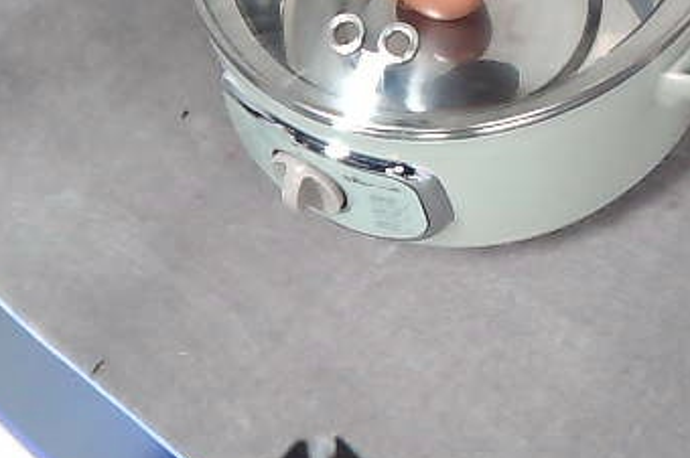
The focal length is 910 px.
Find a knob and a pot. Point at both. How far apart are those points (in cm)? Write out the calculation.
Knob: at (307, 187), depth ≈ 40.5 cm
Pot: at (488, 128), depth ≈ 35.2 cm
Offset in the image plane ≈ 7.2 cm
Depth offset = 40.5 - 35.2 = 5.3 cm
Straight-line distance = √(offset in the image plane² + depth offset²) = √(7.2² + 5.3²) = 8.9 cm
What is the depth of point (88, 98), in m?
0.558
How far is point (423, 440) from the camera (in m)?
0.449
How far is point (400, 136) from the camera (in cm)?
35.9
